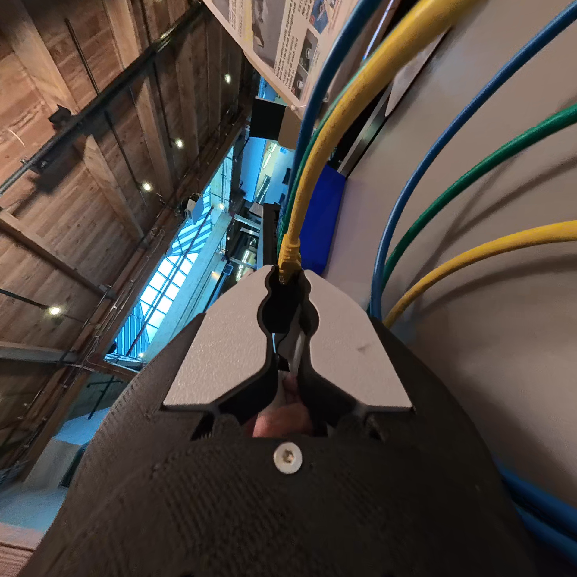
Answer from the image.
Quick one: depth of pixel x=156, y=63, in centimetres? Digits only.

371.9

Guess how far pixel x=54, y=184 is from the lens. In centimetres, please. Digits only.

298.5

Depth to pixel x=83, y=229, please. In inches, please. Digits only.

146.8

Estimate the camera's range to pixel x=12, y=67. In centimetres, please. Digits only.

215.1

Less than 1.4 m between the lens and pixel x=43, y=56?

no

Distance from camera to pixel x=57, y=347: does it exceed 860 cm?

no

